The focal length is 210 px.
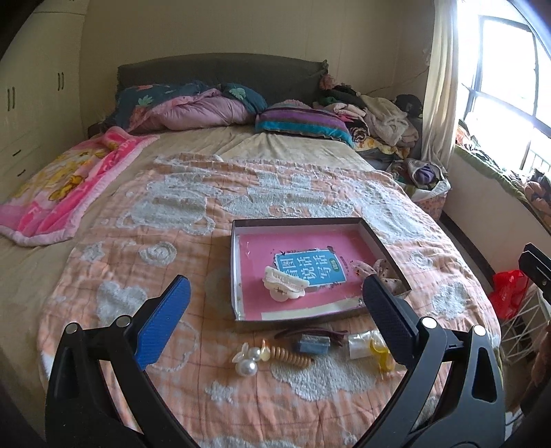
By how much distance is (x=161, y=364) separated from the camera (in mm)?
206

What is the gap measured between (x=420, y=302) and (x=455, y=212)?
1.650 m

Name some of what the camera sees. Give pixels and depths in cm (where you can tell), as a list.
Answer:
- pink blanket (65, 186)
- orange quilt (172, 220): 45.2 cm
- pearl clip (246, 365): 21.2 cm
- shallow box (235, 261)
- dark hair clip (317, 331): 25.8 cm

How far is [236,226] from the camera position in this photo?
0.432m

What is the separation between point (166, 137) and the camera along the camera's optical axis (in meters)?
1.044

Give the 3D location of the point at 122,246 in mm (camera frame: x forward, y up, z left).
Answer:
(363, -57, 323)

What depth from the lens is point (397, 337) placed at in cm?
6.6

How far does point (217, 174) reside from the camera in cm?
64.0

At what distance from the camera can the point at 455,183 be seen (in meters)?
1.320

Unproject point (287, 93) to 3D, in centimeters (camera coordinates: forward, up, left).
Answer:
(178.7, 120.7, -12.4)

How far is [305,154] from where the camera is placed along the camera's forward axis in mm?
935

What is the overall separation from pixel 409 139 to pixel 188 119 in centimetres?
177.1

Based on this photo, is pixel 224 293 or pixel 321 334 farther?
pixel 224 293

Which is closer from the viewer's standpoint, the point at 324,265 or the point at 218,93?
the point at 324,265

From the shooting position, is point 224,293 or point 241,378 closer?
point 241,378

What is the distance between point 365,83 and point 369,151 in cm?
99.3

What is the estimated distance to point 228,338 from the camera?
26.0 cm

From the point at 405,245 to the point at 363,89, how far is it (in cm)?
216.5
